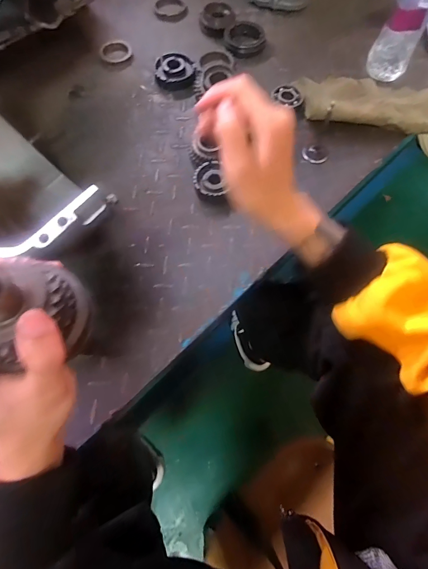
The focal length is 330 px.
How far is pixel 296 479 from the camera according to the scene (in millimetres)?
587

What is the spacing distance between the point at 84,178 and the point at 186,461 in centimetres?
79.4

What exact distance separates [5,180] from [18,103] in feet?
0.51

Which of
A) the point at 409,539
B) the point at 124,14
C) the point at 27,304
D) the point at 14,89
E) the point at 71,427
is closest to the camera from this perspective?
the point at 27,304

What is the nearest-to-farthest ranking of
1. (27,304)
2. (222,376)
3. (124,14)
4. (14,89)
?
(27,304) → (14,89) → (124,14) → (222,376)

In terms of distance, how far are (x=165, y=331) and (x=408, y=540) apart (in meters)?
0.36

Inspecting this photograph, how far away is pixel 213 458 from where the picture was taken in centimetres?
95.7

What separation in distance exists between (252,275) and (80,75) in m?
0.44

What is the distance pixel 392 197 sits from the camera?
1136 mm

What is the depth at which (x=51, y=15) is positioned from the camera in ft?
1.41

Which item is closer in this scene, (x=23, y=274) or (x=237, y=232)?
(x=23, y=274)

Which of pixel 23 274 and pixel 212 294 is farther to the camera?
pixel 212 294

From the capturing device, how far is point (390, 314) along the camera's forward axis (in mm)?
281

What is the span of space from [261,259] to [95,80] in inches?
16.17

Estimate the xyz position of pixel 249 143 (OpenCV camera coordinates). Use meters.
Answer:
(0.028, -0.111, 0.247)

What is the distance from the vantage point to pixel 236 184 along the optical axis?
0.864ft

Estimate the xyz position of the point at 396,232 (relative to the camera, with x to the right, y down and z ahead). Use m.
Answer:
(0.661, -0.194, 1.165)

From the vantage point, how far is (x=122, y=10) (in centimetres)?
57.2

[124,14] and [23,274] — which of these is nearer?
[23,274]

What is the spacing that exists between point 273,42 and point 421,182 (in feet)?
2.74

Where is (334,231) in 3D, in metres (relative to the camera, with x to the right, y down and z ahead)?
(0.113, -0.051, 0.304)

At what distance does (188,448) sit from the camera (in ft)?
3.13

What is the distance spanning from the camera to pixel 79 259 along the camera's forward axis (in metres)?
0.41
